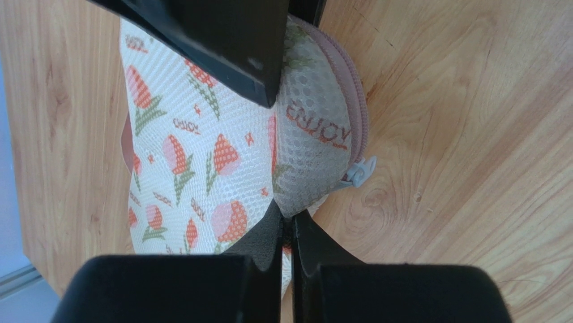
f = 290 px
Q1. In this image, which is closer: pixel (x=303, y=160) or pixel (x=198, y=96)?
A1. pixel (x=303, y=160)

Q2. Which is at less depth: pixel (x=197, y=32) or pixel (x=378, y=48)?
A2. pixel (x=197, y=32)

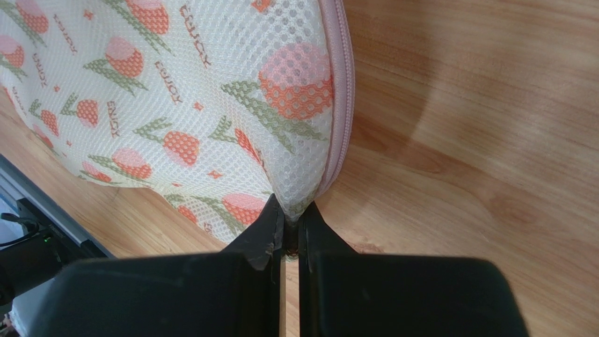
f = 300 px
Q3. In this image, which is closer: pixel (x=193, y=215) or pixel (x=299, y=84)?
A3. pixel (x=299, y=84)

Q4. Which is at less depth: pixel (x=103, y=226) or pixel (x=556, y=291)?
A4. pixel (x=556, y=291)

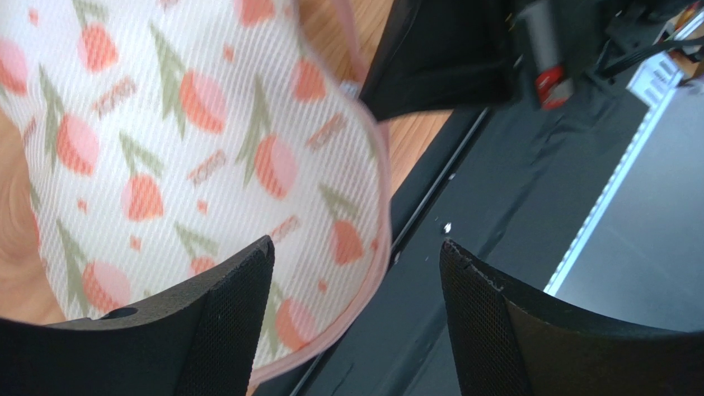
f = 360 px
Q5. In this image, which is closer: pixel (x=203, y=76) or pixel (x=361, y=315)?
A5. pixel (x=203, y=76)

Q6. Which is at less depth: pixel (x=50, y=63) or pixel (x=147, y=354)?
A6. pixel (x=147, y=354)

